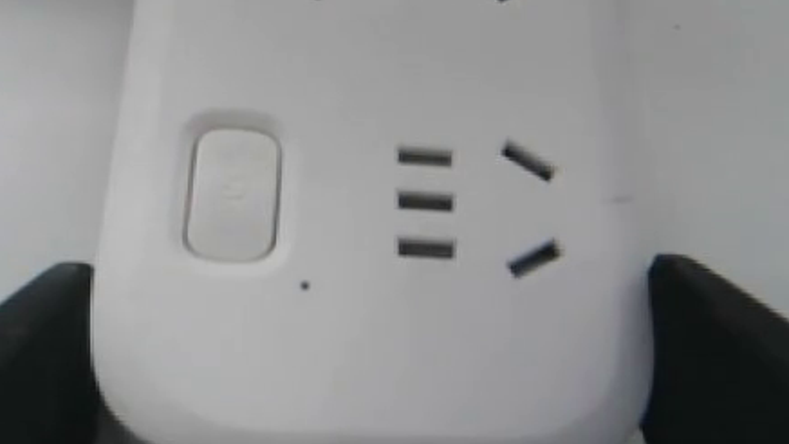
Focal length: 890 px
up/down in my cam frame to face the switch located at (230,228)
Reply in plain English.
Go up to aim at the switch located at (230,228).
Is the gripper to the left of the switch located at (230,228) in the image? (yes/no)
No.
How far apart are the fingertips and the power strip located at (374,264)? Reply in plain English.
My estimate: 2.3 cm.
